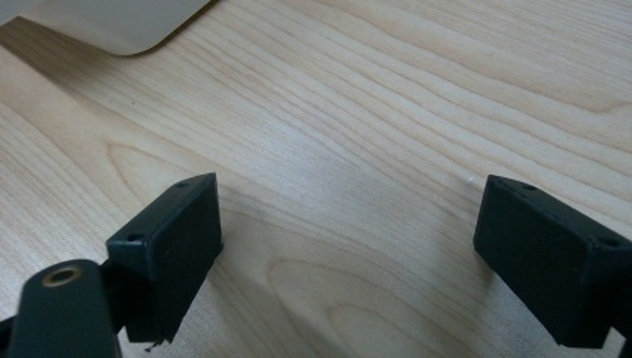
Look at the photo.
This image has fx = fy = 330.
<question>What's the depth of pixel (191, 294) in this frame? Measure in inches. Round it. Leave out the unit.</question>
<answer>3</answer>
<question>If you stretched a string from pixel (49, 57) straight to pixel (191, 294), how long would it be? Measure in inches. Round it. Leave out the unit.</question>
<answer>5</answer>
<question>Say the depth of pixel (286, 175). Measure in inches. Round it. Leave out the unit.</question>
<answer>4</answer>
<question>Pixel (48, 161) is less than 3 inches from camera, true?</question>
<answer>no</answer>
